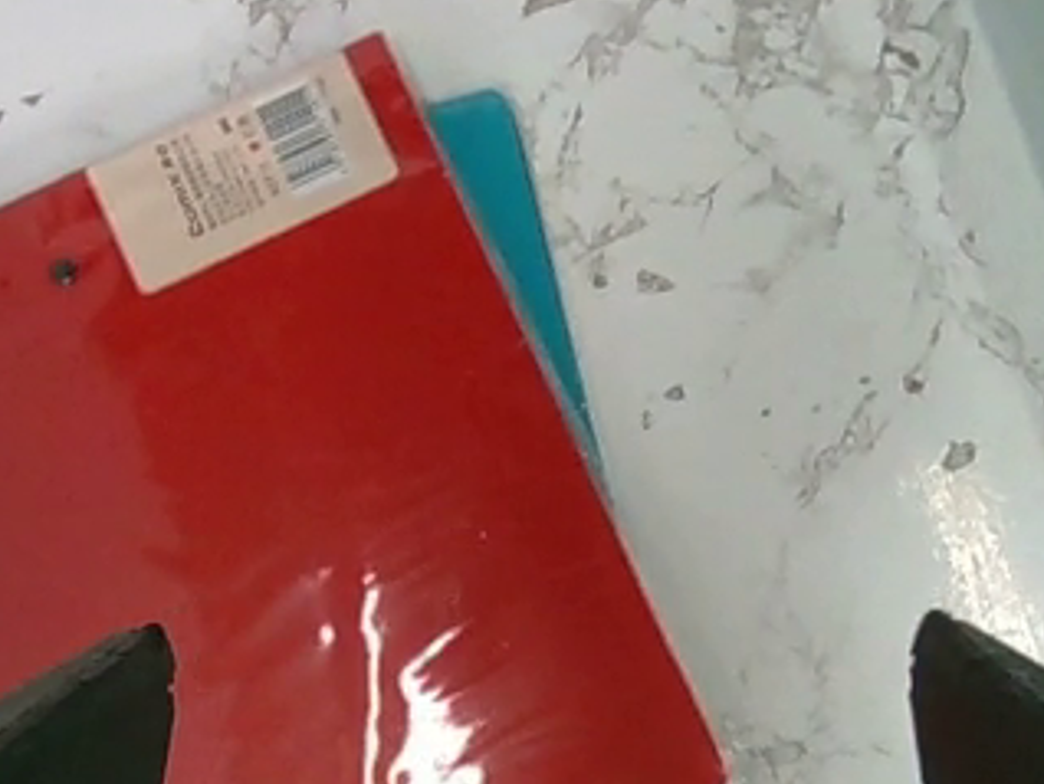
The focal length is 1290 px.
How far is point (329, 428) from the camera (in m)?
0.36
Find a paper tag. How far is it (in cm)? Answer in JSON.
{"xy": [247, 172], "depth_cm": 36.3}
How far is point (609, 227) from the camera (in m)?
0.39
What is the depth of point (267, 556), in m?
0.36
